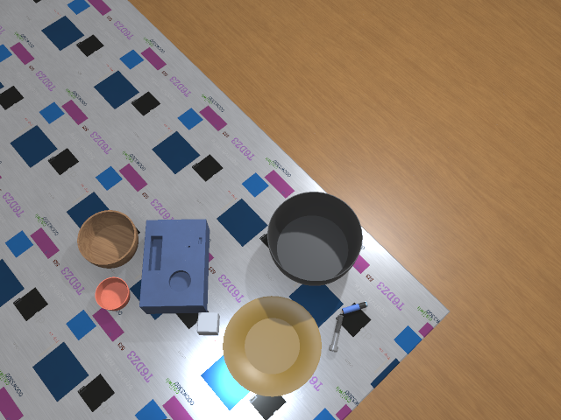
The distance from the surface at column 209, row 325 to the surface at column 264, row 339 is 0.096 meters.
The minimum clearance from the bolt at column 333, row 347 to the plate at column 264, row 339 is 0.013 meters.
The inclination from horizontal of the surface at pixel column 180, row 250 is 0°.
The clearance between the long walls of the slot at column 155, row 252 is 0.020 meters.
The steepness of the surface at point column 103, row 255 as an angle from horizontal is 0°.
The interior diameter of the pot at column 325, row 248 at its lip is 0.160 meters.
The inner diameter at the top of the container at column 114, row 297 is 0.055 meters.
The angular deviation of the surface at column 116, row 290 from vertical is 90°.
